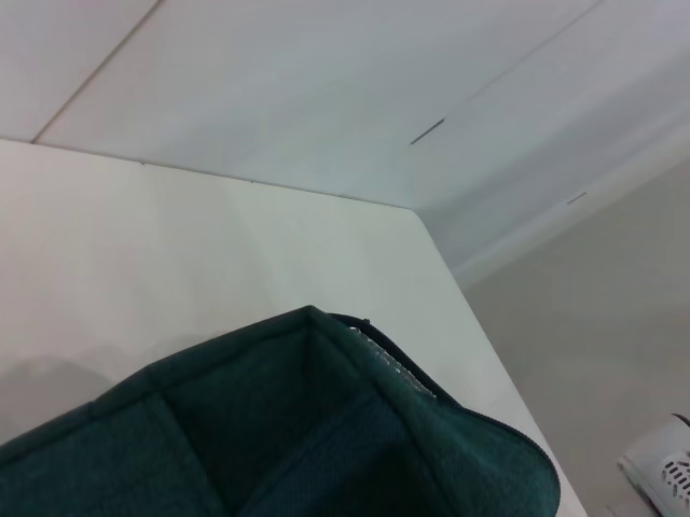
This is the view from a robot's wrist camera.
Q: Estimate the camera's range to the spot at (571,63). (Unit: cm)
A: The spot at (571,63) sits about 68.7 cm away.
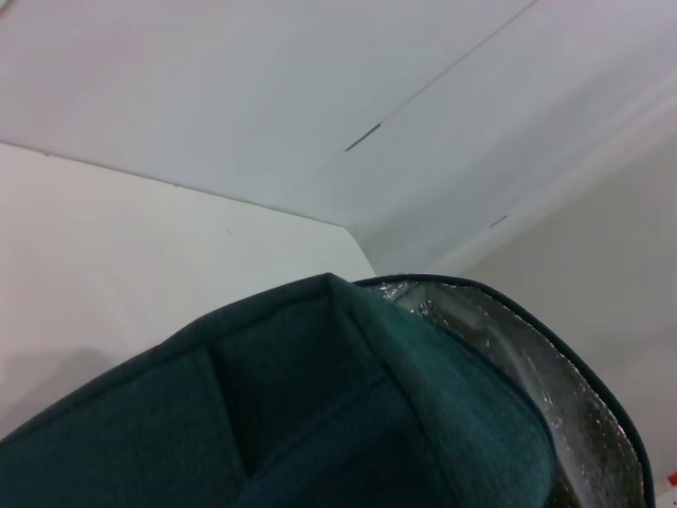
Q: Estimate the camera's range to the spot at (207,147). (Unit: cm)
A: The spot at (207,147) sits about 51.3 cm away.
